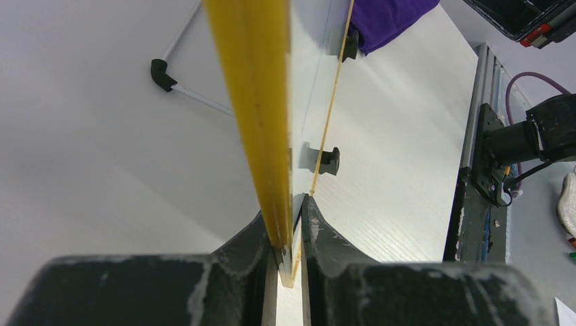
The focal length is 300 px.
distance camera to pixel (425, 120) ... 409 mm
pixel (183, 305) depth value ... 32 mm
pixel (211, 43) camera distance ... 256 mm
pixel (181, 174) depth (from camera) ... 212 mm
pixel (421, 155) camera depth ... 380 mm
